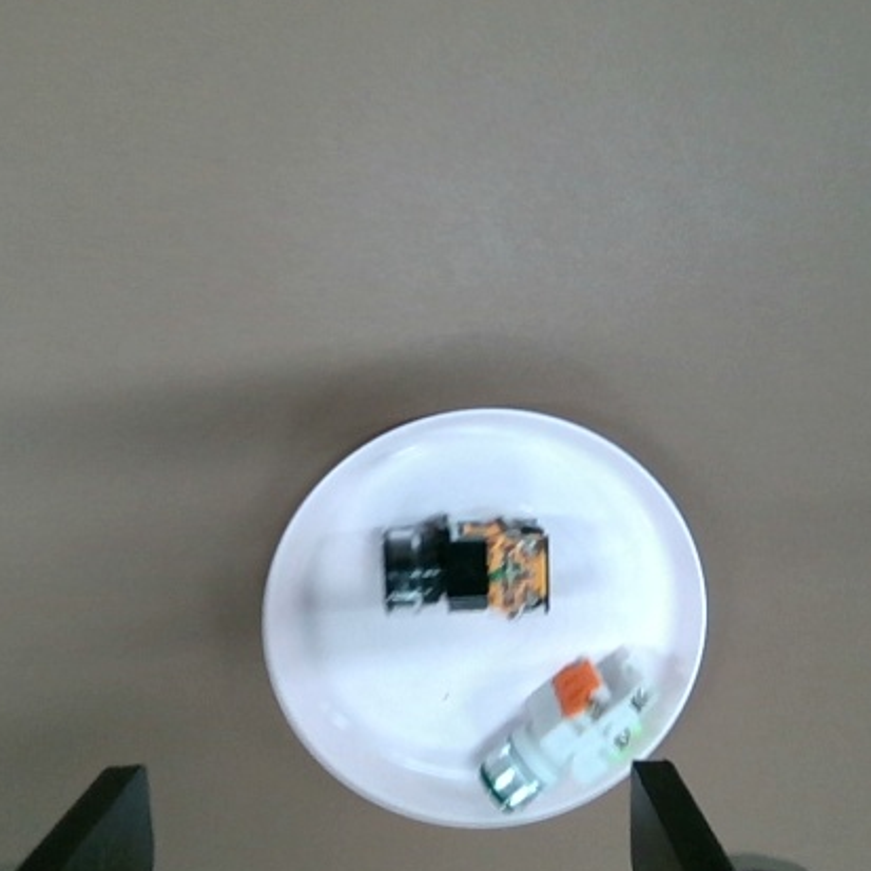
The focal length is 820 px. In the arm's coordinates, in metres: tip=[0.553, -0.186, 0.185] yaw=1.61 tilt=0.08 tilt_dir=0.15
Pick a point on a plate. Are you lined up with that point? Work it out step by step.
Plate: at (399, 699)
Going straight down, the gripper lands at: (408, 549)
Gap right in the image ≈ -0.006 m
Gap up in the image ≈ -0.075 m
Image right, in the arm's axes = (cos(yaw), sin(yaw)) = (cos(1.61), sin(1.61)) = (-0.039, 0.999)
Image up, in the arm's axes = (-sin(yaw), cos(yaw)) = (-0.999, -0.039)
Move = gap right * image right + gap up * image up = -0.006 * (-0.039, 0.999) + (-0.075) * (-0.999, -0.039) = (0.075, -0.003) m
New position = tip + move = (0.553, -0.186) + (0.075, -0.003) = (0.628, -0.189) m
Distance to move = sqrt(0.075^2 + (-0.003)^2) = 0.075 m
Lined up (within 0.02 m)? 0.075 >= 0.02, so no
